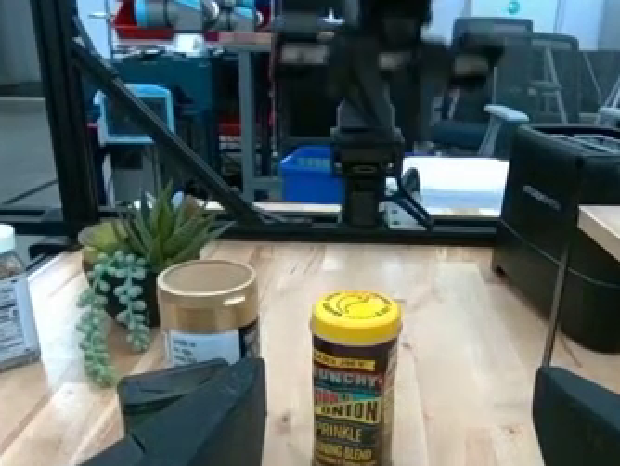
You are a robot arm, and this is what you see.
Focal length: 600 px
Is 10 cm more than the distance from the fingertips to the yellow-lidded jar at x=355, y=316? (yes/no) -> No.
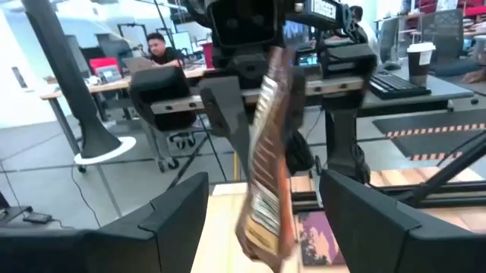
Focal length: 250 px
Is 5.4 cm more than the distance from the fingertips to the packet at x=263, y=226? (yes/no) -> Yes.
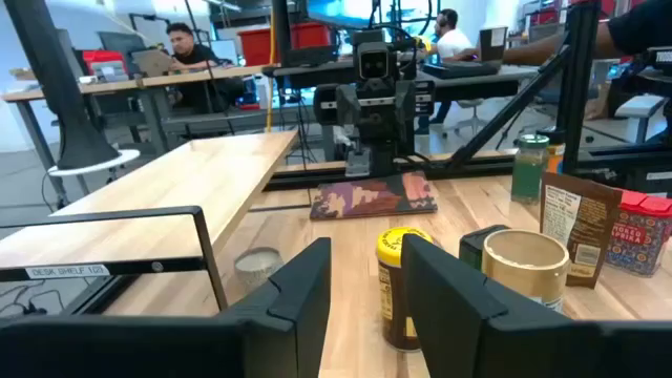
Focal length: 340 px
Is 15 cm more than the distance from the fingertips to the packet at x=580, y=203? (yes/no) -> No.
